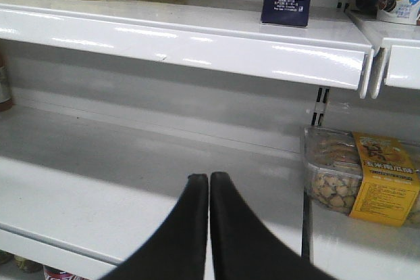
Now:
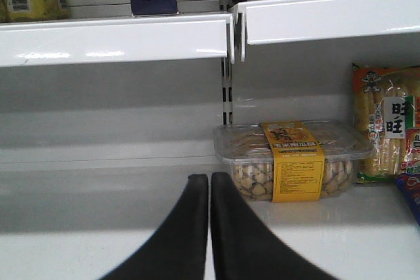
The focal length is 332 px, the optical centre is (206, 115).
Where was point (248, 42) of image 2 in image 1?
[386, 82]
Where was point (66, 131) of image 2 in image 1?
[161, 99]
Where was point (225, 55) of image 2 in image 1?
[355, 88]
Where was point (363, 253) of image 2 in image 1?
out of view
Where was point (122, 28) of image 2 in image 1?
[256, 43]
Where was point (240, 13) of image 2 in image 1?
[382, 48]
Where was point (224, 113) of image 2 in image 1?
[315, 113]
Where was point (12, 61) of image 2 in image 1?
[152, 56]
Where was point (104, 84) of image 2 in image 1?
hidden
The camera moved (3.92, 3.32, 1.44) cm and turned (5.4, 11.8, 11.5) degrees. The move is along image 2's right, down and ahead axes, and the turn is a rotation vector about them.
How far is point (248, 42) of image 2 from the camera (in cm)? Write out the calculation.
In image 1: (386, 82)
Lens distortion: small
Corrected for the turn = (386, 82) rotated by (-5.4, -11.8, -11.5) degrees = (299, 89)
Parallax in x = 299 - 248 = 51 px
Pixels from centre = 299 - 206 = 93 px
Depth = (focal length * move right - pixels from centre * move ahead) / parallax = (332 * 3.92 - 93 * 1.44) / 51 = (1301.44 - 133.92) / 51 = 1167.52 / 51 = 22.9 cm
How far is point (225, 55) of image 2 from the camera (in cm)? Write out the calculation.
In image 1: (355, 88)
Lens distortion: small
Corrected for the turn = (355, 88) rotated by (-5.4, -11.8, -11.5) degrees = (274, 99)
Parallax in x = 274 - 225 = 49 px
Pixels from centre = 274 - 206 = 68 px
Depth = (focal length * move right - pixels from centre * move ahead) / parallax = (332 * 3.92 - 68 * 1.44) / 49 = (1301.44 - 97.92) / 49 = 1203.52 / 49 = 24.6 cm
